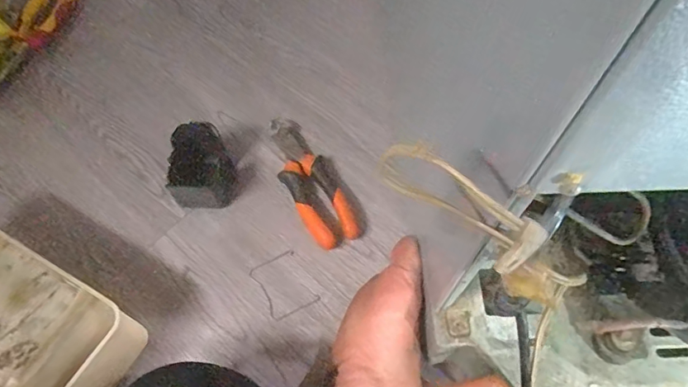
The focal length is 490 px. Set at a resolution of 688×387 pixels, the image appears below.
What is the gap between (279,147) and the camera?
0.604 meters

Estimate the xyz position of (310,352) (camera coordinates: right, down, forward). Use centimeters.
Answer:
(-3.6, 16.7, 50.6)

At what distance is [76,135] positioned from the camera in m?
0.723

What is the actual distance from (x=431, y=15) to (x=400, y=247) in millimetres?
354

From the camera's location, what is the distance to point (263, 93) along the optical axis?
2.349ft

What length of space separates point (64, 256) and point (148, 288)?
10.4 cm

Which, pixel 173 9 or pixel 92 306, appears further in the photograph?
pixel 173 9

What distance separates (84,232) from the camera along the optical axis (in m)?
0.551

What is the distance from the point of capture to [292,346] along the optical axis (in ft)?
1.663

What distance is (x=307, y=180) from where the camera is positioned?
58.7 centimetres

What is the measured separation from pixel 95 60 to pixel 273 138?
318 millimetres

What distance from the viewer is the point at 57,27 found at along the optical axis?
710mm

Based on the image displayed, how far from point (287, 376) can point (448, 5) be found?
509 mm

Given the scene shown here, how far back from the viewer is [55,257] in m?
0.539

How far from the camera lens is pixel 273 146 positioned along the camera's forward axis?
60.6 centimetres

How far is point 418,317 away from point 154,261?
29.9 cm

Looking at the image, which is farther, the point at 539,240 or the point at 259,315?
the point at 259,315

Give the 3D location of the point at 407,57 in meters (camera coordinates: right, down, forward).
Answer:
(0.087, -0.187, 0.693)

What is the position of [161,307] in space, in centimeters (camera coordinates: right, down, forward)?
(-20.1, 12.5, 52.9)

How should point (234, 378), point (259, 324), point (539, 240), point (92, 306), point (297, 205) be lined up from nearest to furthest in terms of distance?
point (539, 240) < point (234, 378) < point (92, 306) < point (259, 324) < point (297, 205)

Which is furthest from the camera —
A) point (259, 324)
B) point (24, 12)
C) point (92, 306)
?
point (24, 12)

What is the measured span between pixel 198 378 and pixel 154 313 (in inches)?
6.54
